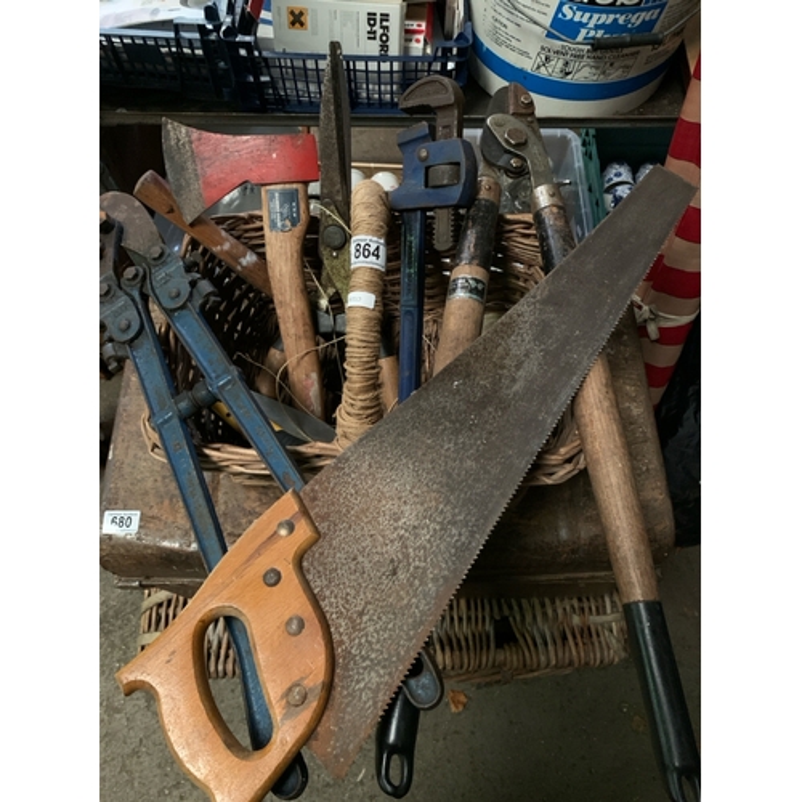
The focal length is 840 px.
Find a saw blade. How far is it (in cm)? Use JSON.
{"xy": [461, 462], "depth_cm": 72.6}
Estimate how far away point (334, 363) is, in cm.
96.5
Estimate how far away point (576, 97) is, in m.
1.117
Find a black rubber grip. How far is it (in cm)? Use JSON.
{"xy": [396, 746], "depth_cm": 70.6}
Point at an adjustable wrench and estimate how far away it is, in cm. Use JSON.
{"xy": [414, 231], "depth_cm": 83.8}
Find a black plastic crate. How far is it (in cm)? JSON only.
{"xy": [363, 74], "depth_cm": 111.7}
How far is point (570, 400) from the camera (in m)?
0.760
